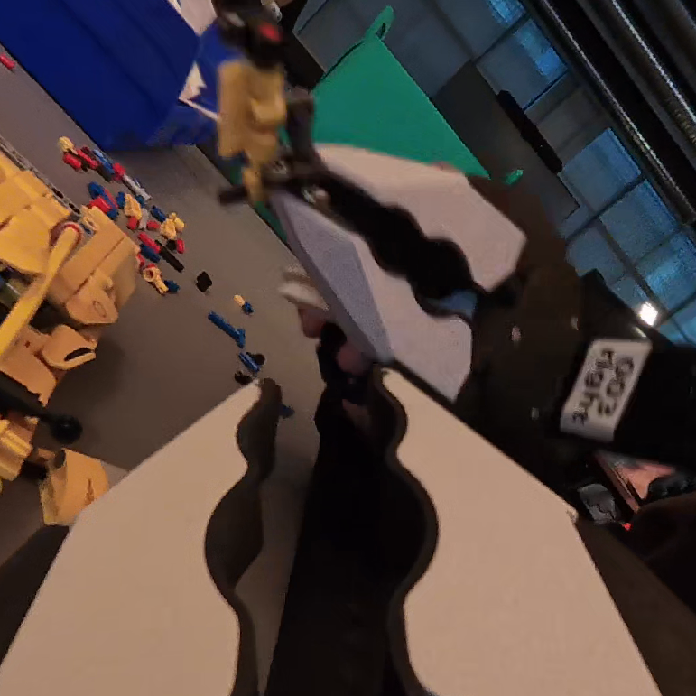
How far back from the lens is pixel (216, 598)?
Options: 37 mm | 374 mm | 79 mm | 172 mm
79 mm

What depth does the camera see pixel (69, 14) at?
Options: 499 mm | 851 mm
499 mm

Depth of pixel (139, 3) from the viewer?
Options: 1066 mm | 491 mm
491 mm

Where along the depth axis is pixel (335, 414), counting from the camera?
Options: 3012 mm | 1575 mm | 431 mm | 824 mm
431 mm

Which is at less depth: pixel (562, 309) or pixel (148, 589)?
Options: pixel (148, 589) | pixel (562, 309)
pixel (148, 589)

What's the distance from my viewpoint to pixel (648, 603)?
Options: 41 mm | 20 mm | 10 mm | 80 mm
80 mm

